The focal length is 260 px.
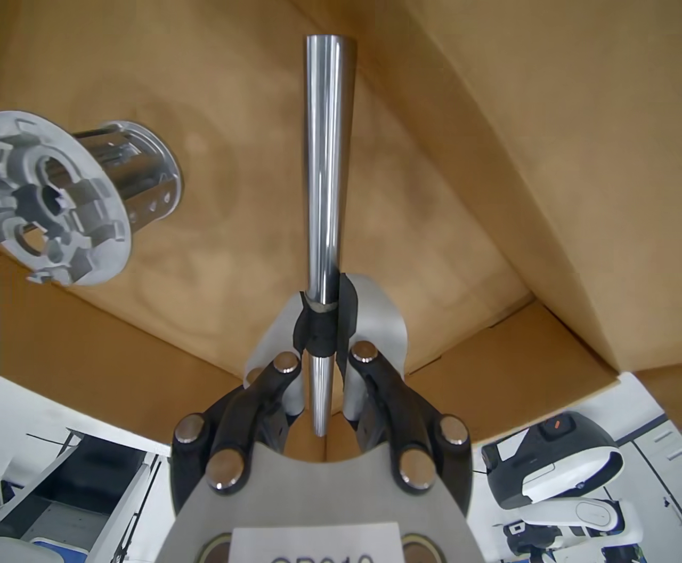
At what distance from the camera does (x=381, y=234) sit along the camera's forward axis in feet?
0.472

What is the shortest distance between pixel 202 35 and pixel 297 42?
39 mm

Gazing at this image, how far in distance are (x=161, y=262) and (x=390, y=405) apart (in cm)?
15.3

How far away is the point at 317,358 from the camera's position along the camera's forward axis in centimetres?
13.0

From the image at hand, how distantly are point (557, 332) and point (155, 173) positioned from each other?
0.747ft

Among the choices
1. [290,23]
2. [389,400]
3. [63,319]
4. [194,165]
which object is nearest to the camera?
[389,400]

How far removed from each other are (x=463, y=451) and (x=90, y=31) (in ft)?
0.671

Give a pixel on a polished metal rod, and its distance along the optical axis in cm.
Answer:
(325,159), 8.4 cm

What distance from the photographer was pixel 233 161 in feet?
0.406

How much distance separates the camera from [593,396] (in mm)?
117

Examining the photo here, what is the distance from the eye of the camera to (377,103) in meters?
0.109

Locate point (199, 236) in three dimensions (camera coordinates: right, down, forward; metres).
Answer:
(-0.079, -0.022, 0.144)

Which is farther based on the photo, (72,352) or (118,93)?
(72,352)

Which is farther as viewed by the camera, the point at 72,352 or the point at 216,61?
the point at 72,352

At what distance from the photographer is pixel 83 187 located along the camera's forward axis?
0.247 feet

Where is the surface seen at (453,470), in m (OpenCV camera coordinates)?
(0.028, 0.047, 0.061)

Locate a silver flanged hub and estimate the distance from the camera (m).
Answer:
[80,196], 0.074 m

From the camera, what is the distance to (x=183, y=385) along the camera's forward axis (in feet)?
0.582

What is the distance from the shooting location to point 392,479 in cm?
5.5
